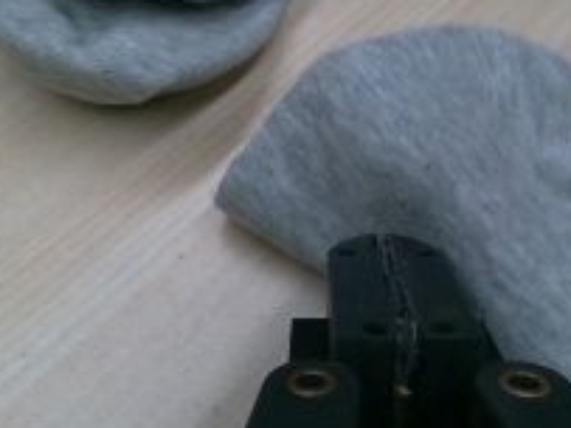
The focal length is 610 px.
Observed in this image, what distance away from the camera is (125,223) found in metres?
0.129

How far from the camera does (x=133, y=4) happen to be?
0.494ft

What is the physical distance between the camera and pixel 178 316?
0.118m

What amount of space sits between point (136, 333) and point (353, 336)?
5.6cm

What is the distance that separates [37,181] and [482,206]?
3.67 inches

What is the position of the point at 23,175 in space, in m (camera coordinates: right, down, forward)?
(-0.056, -0.008, 0.137)

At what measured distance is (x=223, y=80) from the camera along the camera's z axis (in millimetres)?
148

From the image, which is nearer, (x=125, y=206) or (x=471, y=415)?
(x=471, y=415)

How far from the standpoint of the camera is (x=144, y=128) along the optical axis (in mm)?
142

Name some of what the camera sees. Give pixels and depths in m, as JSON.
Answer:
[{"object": "sock", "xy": [521, 190], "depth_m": 0.115}]

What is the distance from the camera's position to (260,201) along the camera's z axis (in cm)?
11.0

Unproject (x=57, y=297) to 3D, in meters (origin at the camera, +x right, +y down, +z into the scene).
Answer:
(-0.044, 0.016, 0.122)

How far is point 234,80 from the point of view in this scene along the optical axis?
0.148 metres

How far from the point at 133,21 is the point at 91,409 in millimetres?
89

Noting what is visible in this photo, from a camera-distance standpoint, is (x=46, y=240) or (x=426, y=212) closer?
(x=426, y=212)

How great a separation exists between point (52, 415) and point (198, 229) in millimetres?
44

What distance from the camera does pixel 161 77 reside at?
121mm
